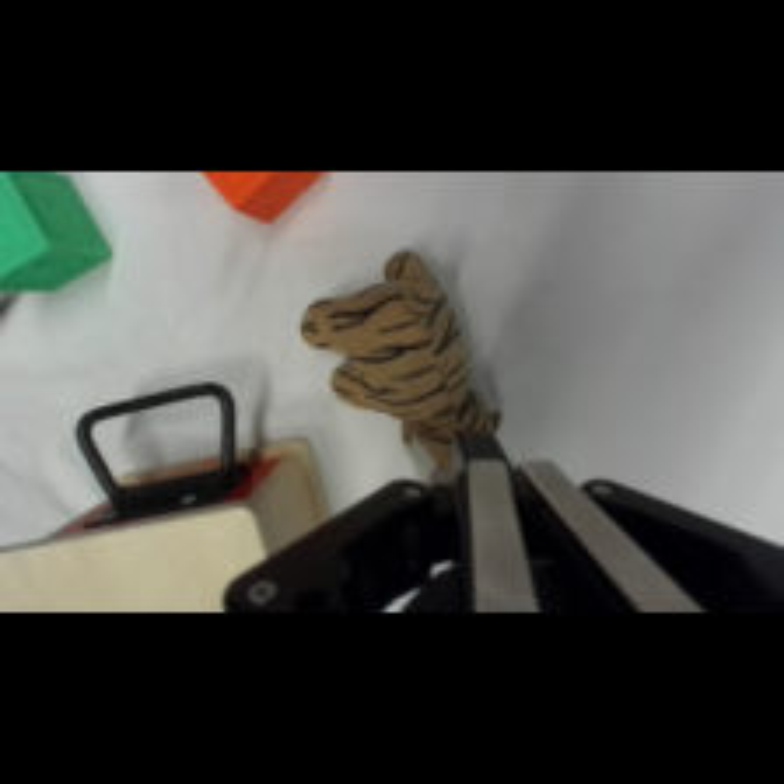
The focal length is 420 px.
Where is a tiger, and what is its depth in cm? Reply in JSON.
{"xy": [400, 358], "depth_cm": 20.6}
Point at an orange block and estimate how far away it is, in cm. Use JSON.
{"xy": [264, 190], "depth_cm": 22.4}
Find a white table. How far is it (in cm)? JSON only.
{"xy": [649, 299], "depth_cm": 26.1}
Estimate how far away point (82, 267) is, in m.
0.276
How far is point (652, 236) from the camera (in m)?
0.253
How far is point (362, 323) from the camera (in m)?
0.209
